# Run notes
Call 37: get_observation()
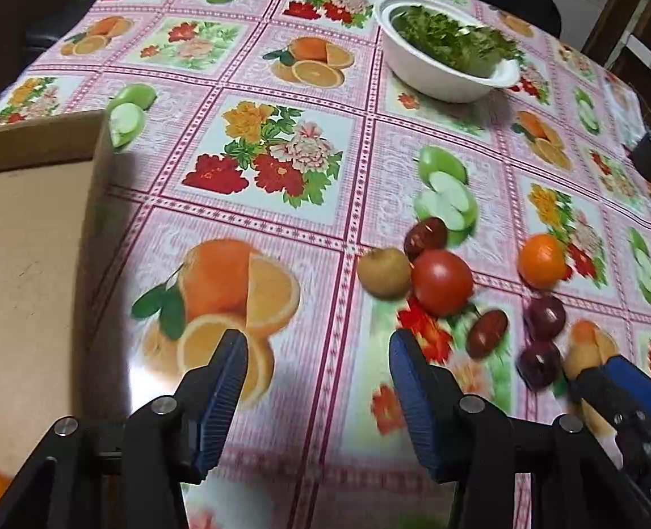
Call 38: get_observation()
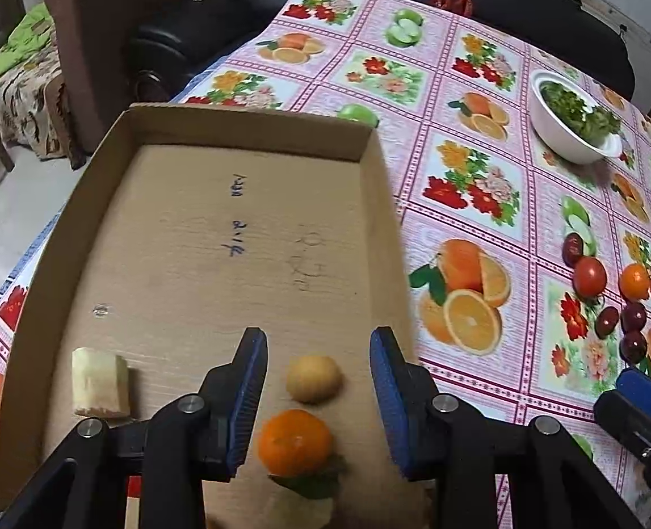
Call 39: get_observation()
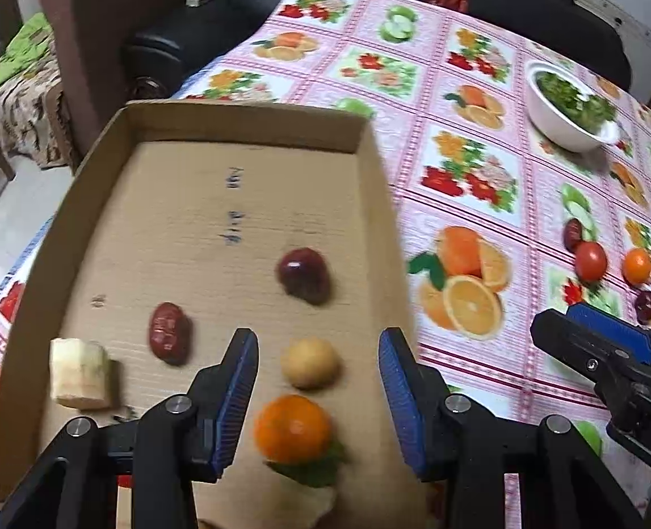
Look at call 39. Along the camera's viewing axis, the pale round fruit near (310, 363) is 6.3in out.
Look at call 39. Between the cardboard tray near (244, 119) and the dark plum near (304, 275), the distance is 5.7in.
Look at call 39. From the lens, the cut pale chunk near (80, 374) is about 5.2in away.
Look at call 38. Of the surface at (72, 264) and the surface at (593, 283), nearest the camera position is the surface at (72, 264).
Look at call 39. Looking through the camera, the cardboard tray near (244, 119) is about 9.9in away.
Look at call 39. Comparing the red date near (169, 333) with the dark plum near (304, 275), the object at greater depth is the dark plum.
